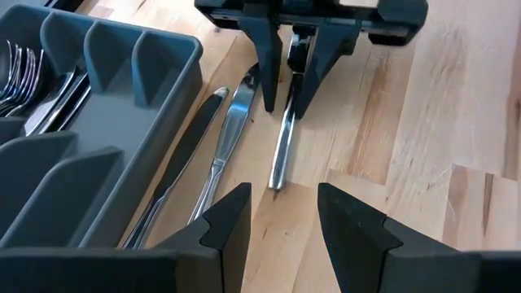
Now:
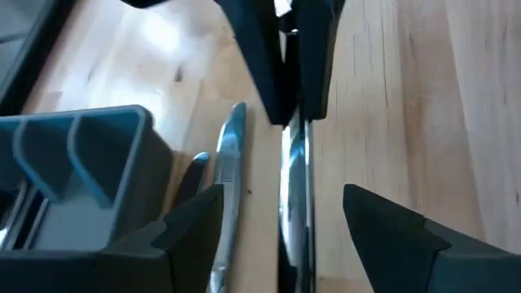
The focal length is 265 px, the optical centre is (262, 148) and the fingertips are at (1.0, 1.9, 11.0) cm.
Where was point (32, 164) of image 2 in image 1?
[92, 56]
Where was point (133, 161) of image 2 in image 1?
[181, 79]
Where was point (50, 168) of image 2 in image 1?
[103, 64]
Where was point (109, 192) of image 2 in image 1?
[148, 96]
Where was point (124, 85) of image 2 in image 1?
[171, 22]
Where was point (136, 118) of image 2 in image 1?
[192, 46]
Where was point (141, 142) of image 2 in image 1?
[190, 67]
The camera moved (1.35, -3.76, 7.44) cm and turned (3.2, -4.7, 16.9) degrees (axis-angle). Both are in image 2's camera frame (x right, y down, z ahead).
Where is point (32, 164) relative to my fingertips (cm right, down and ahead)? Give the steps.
In image 1: (92, 56)
Lens distortion: small
Corrected for the turn = (92, 56) rotated by (-3.2, 4.7, -16.9) degrees = (107, 123)
Disparity in x = 107 - 32 = 75 px
Pixels from centre = 107 - 262 = -155 px
Depth = (focal length · move right - pixels from centre · move ahead) / disparity = (265 · 1.35 - (-155) · 7.44) / 75 = (357.75 - (-1153.2)) / 75 = 1510.95 / 75 = 20.1 cm
Right of the camera ≈ -17.7 cm
Down from the camera ≈ 1.2 cm
Offset = (right, down, depth) - fingertips = (-17.7, 1.2, 20.1) - (1.0, 1.9, 11.0) = (-18.7, -0.7, 9.1) cm
Between the fingers? no
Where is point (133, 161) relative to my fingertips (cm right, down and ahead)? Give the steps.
In image 1: (181, 79)
Lens distortion: small
Corrected for the turn = (181, 79) rotated by (-3.2, 4.7, -16.9) degrees = (191, 118)
Disparity in x = 191 - 133 = 58 px
Pixels from centre = 191 - 262 = -71 px
Depth = (focal length · move right - pixels from centre · move ahead) / disparity = (265 · 1.35 - (-71) · 7.44) / 58 = (357.75 - (-528.24)) / 58 = 885.99 / 58 = 15.3 cm
Right of the camera = (x - centre x) · depth / focal length = (133 - 262) · 15.3 / 265 = -7.4 cm
Down from the camera = (y - centre y) · depth / focal length = (161 - 148) · 15.3 / 265 = 0.8 cm
Offset = (right, down, depth) - fingertips = (-7.4, 0.8, 15.3) - (1.0, 1.9, 11.0) = (-8.4, -1.1, 4.3) cm
Between the fingers? no
